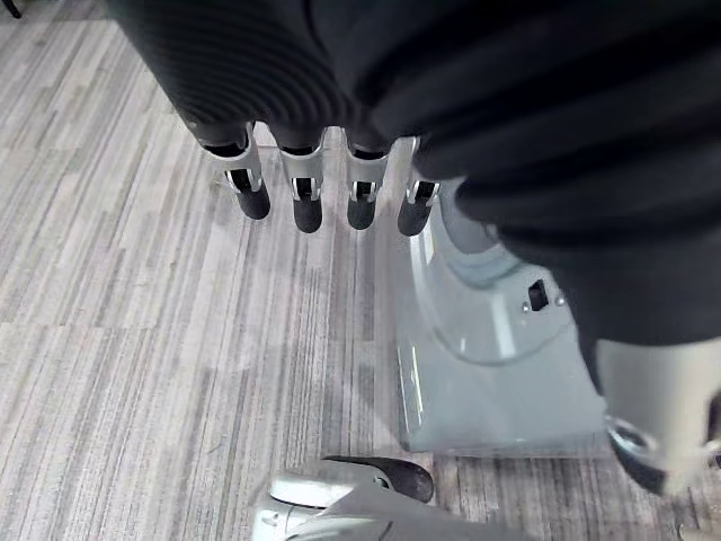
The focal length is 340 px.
Operator: How far away does point x=478, y=494 sit from the point where this was shot?
Robot: 0.530 meters.
Operator: Could you estimate how far point x=105, y=434 is from the camera?
Robot: 0.574 meters.
Operator: how far away is point x=206, y=230 from the camera in this shot
Robot: 0.748 meters.
